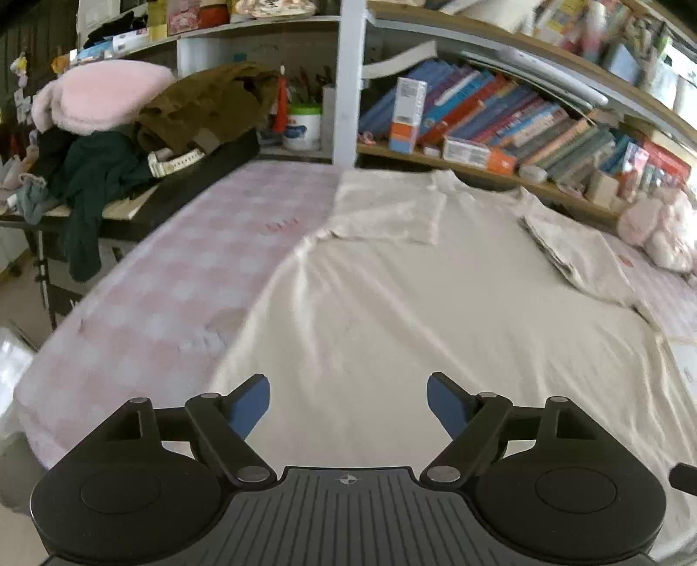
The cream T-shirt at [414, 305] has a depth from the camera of 29.6 cm.
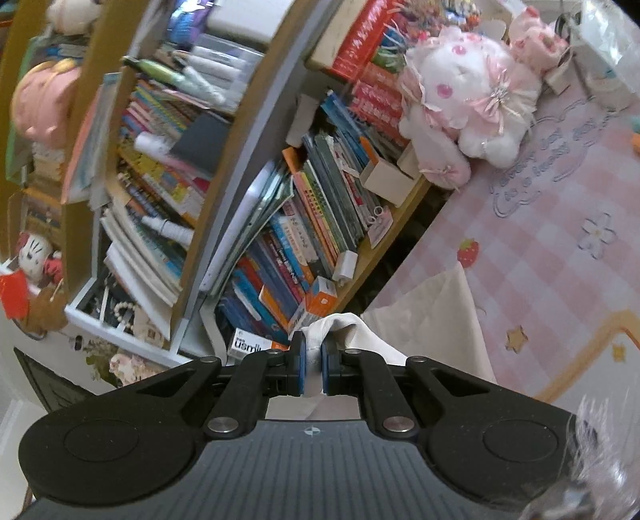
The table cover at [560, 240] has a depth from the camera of 21.2 cm.
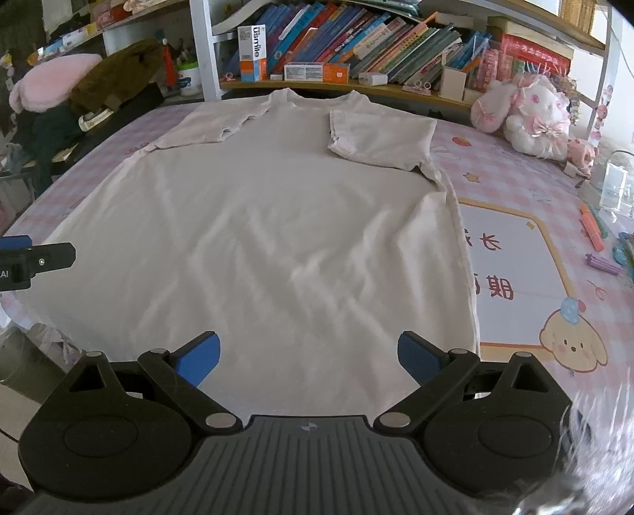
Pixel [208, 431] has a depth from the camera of 5.2 cm.
